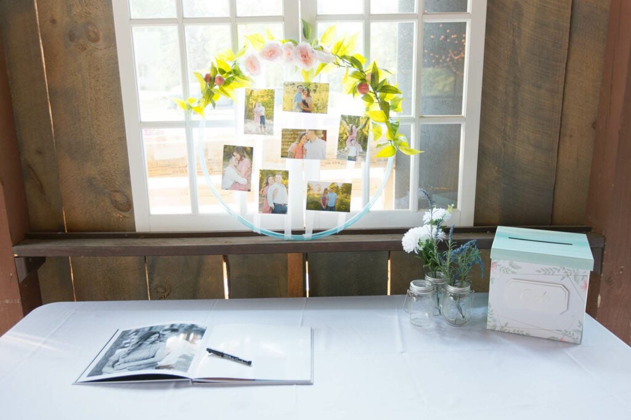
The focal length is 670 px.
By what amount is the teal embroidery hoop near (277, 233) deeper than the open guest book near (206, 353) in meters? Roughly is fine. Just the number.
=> 0.4
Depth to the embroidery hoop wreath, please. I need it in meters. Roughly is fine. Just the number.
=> 1.9
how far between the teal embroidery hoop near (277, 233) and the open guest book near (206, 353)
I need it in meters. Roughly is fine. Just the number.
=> 0.5
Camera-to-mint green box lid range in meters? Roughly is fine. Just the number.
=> 1.7
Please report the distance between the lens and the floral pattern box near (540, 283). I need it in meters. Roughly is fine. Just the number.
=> 1.7
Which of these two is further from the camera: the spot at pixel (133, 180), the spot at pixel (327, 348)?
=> spot at pixel (133, 180)
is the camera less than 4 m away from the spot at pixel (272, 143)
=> yes
